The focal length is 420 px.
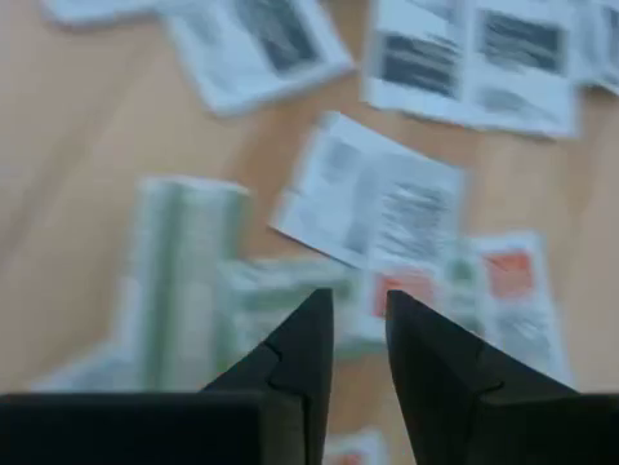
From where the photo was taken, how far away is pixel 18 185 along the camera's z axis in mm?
137

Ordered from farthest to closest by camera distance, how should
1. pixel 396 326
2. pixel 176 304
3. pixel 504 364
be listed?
1. pixel 176 304
2. pixel 396 326
3. pixel 504 364

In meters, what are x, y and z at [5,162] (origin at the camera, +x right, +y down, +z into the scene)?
(-0.098, -0.023, 0.137)

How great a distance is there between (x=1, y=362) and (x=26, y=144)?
69 mm

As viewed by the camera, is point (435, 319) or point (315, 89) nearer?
point (435, 319)

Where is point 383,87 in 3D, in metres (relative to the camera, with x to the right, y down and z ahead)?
(0.029, -0.057, 0.165)

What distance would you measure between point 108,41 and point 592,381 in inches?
8.64

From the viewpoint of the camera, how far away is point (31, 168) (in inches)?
5.44

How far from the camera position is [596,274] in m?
0.167

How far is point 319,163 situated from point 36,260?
0.321 feet

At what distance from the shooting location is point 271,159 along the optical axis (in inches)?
6.00

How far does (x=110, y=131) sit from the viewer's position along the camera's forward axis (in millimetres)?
145

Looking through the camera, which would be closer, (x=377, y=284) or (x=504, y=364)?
(x=504, y=364)

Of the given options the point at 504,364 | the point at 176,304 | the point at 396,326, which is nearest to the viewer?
the point at 504,364

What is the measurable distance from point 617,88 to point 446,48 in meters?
0.081

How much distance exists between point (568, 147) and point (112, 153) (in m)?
0.180

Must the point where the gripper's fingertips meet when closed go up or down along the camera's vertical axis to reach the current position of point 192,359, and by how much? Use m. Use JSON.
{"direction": "down", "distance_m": 0.022}

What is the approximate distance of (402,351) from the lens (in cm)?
9.0

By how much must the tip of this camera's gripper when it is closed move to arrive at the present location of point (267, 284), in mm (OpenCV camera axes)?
(-28, -1, 35)

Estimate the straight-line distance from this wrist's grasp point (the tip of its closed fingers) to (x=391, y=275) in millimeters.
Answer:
46

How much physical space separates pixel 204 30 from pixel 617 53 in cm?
18.0

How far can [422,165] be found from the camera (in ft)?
0.531

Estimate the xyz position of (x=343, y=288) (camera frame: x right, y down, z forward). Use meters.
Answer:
(0.012, 0.020, 0.148)

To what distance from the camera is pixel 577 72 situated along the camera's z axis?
0.178 m

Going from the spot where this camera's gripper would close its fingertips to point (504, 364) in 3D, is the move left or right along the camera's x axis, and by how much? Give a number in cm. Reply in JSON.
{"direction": "right", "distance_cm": 1.8}

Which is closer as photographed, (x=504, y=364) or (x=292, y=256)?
(x=504, y=364)

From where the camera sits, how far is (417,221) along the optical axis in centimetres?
15.7
